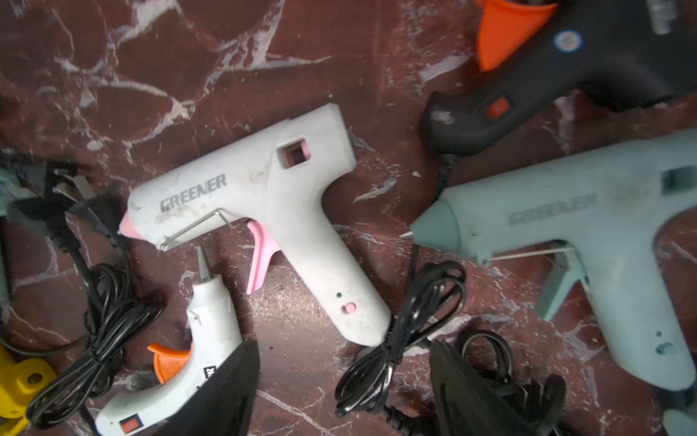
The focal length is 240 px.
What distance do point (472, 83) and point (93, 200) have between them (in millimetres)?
273

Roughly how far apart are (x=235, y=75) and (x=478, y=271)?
0.216 m

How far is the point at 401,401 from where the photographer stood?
0.192 metres

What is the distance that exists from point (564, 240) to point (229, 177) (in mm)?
197

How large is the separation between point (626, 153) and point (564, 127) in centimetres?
3.9

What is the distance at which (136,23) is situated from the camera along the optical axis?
0.174 meters

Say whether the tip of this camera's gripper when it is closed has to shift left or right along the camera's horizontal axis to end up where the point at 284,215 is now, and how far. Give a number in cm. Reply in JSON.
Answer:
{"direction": "left", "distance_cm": 3.5}

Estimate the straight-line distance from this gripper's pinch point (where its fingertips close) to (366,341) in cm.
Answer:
7.2

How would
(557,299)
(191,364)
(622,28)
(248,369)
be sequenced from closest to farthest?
(248,369)
(622,28)
(557,299)
(191,364)

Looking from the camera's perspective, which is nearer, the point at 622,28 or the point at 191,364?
the point at 622,28

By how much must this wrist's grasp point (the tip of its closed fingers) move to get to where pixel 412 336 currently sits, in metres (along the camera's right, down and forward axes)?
(0.043, 0.021, 0.059)

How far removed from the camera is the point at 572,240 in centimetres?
13.6

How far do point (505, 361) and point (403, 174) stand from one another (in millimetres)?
132

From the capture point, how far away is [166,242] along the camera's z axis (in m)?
0.150

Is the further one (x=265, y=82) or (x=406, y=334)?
(x=265, y=82)

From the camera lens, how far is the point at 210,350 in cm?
17.3

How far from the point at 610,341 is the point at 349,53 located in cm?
24.6

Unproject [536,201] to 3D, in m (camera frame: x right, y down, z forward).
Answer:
(0.102, -0.007, 0.129)

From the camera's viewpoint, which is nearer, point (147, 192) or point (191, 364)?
point (147, 192)

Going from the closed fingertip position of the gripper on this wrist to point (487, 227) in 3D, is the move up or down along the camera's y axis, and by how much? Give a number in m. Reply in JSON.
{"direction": "up", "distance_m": 0.044}

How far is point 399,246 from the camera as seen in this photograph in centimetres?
17.8

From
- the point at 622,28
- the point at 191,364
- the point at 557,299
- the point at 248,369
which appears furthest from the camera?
the point at 191,364

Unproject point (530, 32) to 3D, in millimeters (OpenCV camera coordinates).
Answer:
(107, -97, 139)

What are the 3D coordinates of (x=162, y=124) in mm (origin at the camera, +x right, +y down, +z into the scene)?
(-133, -62, 181)

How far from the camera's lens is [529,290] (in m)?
0.175

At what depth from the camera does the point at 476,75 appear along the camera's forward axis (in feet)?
0.528

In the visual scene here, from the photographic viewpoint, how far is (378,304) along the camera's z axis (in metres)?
0.160
